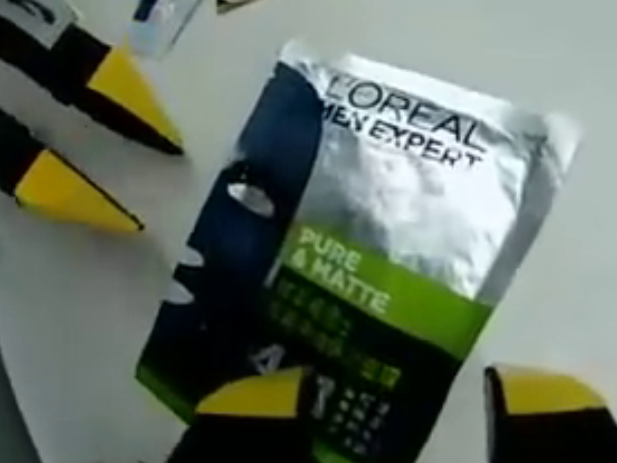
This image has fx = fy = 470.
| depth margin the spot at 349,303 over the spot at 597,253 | 1.2 inches |
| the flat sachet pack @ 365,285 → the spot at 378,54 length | 3.3 inches |
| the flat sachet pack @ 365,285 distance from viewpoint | 5.7 inches |
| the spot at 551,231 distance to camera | 4.9 inches |
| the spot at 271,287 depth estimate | 6.4 inches |
